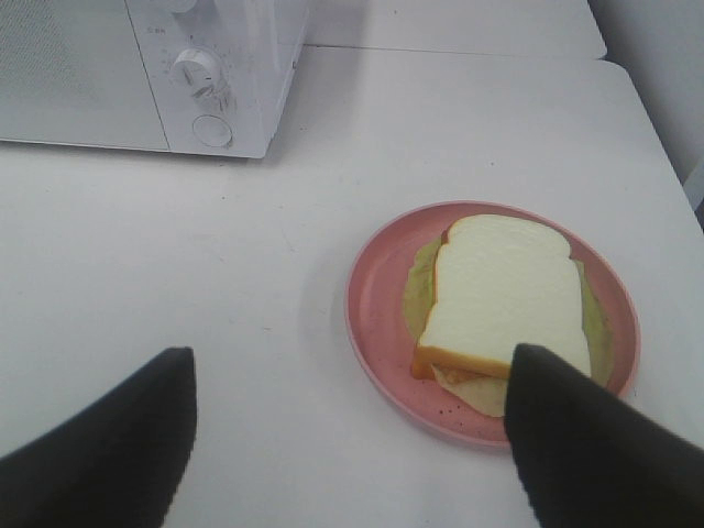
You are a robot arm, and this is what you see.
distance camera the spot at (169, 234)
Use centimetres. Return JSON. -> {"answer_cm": 48.4}
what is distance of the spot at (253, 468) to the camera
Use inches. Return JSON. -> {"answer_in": 13.7}
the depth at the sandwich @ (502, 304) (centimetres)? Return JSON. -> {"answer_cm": 37.2}
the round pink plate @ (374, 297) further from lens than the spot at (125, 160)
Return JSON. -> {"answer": false}
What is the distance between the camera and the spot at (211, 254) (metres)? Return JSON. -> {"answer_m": 0.469}
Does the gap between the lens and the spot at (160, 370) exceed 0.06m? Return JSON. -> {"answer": true}
